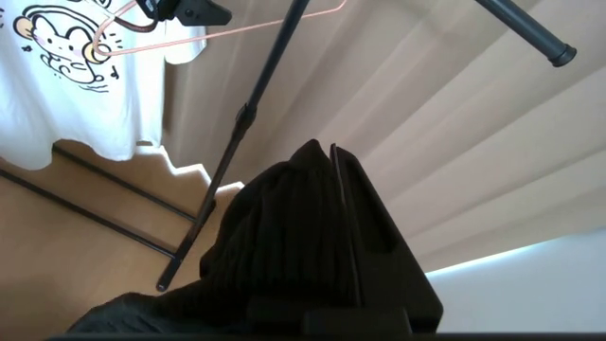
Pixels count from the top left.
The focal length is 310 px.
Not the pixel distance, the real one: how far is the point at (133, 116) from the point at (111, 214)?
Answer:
500 mm
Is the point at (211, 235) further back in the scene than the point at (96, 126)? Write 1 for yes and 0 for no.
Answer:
1
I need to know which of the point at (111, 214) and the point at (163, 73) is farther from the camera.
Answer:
the point at (111, 214)
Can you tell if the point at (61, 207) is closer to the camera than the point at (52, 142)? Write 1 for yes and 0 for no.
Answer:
0
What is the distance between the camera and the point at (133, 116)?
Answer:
839 mm
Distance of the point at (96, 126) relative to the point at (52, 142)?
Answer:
157 mm
